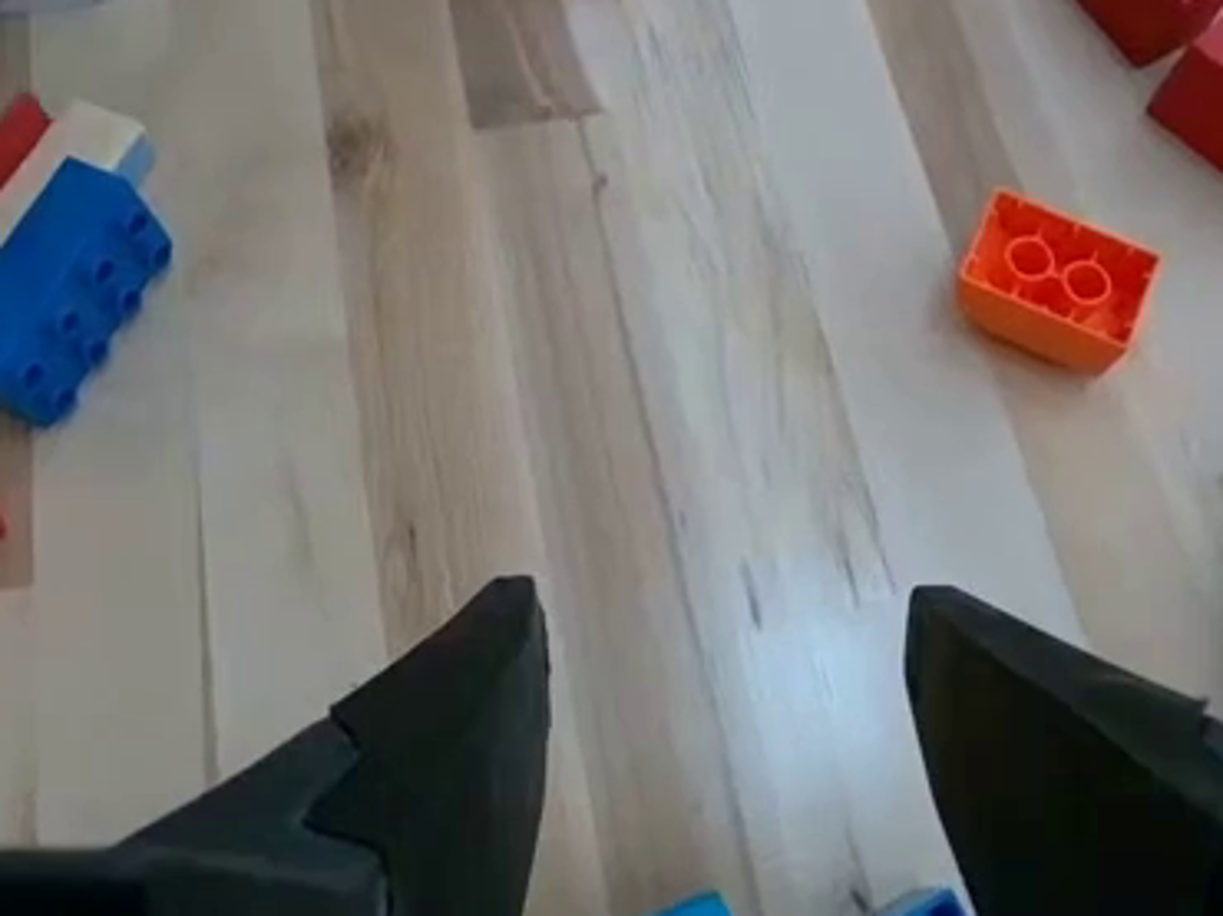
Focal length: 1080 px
After rotating the frame by 180°, which direction from the blue block at column 21, row 338, right or left, would you look to find the orange block at column 1059, row 276?
=> Left
Suppose a hand passes sideways just in front of the lens, blocking the orange block at column 1059, row 276 later than the blue block at column 21, row 338. From which side, right or left, did it enter?
=> Left
